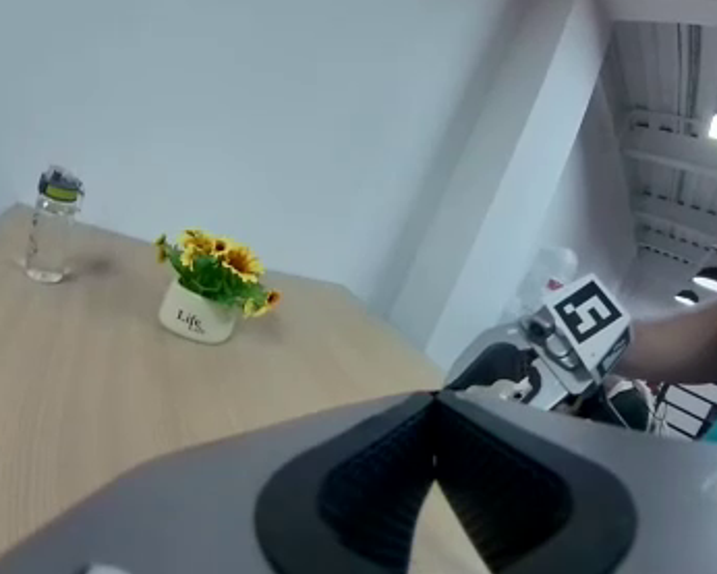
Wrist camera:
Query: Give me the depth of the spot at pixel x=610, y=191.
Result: about 250.7 centimeters
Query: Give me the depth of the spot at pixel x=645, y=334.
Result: about 27.6 centimeters
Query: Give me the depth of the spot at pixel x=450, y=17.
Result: about 87.7 centimeters
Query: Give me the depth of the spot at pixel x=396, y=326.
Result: about 137.0 centimeters
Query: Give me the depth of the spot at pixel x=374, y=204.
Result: about 110.4 centimeters
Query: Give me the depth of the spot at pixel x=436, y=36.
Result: about 89.4 centimeters
